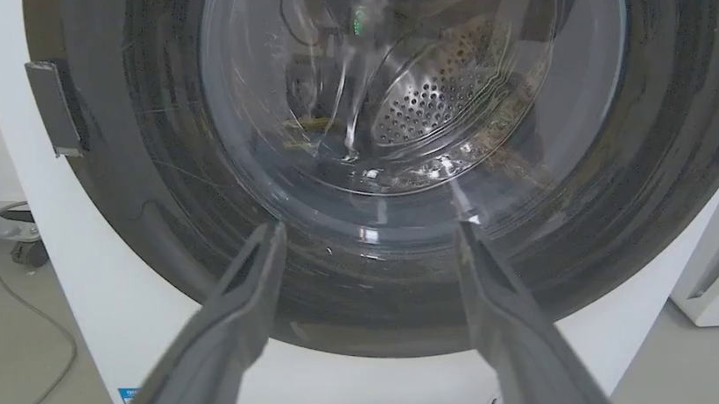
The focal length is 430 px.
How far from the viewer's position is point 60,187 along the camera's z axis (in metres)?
0.342

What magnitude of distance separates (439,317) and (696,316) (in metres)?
0.656

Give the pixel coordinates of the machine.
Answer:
(367, 227)

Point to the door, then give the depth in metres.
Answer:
[171,170], 0.324 metres

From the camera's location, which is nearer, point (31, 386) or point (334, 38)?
point (334, 38)

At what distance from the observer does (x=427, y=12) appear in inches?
13.21

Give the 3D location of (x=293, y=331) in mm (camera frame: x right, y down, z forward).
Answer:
(-60, 117, 384)

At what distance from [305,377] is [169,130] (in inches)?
11.93

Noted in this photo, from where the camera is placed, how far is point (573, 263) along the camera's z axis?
36.1cm

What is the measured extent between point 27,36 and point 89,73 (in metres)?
0.039

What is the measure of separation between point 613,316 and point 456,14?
1.172 feet

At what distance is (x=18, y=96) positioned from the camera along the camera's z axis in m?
0.305

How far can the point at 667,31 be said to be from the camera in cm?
27.8

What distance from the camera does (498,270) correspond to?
81mm

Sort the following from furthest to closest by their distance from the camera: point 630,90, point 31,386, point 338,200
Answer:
point 31,386, point 338,200, point 630,90

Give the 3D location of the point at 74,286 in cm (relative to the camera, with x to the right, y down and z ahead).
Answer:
(-26.2, 7.8, 39.5)

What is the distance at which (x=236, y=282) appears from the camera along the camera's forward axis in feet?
0.292

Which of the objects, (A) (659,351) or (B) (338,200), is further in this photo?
(A) (659,351)

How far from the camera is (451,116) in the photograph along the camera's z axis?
383 millimetres
